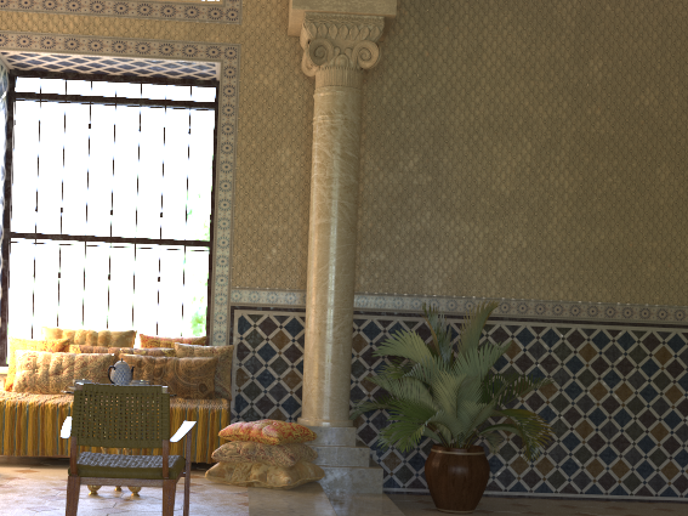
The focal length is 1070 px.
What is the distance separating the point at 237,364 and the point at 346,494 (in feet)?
7.87

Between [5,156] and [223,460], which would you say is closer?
[223,460]

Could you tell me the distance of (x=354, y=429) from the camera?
1253 cm

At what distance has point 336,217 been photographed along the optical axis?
41.9ft

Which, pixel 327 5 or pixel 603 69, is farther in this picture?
pixel 603 69

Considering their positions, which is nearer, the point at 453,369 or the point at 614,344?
the point at 453,369

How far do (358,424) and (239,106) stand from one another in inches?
168

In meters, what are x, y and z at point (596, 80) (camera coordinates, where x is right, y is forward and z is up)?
(3.21, 14.15, 2.24)

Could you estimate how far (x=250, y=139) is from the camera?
13667 mm

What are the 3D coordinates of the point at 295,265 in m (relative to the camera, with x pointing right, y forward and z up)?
(-0.61, 13.60, -0.10)

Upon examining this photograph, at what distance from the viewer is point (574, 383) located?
1384 cm

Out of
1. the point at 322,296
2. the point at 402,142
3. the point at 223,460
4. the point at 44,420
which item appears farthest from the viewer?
the point at 402,142

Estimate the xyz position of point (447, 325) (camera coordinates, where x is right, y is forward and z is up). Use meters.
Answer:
(1.31, 13.73, -0.87)

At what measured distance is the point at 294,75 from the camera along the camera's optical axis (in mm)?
13769

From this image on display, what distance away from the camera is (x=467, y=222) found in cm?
1384

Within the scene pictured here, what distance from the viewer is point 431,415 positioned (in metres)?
11.8

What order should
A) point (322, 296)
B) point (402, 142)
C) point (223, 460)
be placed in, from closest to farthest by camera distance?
point (223, 460) → point (322, 296) → point (402, 142)

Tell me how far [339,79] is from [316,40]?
0.52 metres

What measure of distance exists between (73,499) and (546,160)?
874cm

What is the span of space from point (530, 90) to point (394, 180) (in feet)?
6.85

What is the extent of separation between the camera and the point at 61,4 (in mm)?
13552

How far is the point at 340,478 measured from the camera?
12177 mm

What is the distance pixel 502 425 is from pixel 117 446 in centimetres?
644
